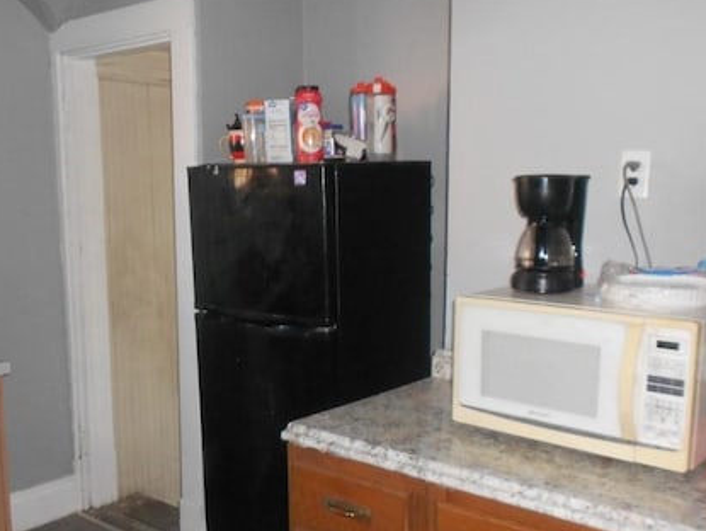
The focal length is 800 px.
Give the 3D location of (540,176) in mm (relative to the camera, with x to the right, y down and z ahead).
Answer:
(433, -206, 1886)

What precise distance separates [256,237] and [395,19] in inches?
41.2

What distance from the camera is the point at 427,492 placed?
5.24ft

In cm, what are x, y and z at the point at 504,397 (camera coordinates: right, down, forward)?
(32, 28, 171)

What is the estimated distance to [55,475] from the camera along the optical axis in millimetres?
3316

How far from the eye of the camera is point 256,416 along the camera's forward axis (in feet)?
8.37

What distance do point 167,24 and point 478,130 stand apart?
1.24 metres

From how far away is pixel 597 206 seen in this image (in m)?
2.02

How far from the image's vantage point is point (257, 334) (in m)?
2.51

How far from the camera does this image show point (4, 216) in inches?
122

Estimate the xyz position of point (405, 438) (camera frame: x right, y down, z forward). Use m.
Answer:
(0.11, 0.38, 1.72)

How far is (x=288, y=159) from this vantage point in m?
2.55

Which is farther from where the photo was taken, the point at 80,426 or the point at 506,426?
the point at 80,426

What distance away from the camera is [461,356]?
5.81 ft

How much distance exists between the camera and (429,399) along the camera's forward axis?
80.7 inches

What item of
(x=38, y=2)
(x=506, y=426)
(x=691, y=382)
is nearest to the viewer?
(x=691, y=382)

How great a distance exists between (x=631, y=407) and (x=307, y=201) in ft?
3.84

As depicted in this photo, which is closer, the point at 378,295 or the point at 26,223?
the point at 378,295

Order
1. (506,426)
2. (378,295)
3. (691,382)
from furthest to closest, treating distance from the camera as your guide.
(378,295) → (506,426) → (691,382)

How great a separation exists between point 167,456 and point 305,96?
6.37 feet

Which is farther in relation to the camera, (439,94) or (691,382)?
(439,94)

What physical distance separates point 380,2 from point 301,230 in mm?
1095

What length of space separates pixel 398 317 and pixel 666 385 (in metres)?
1.21
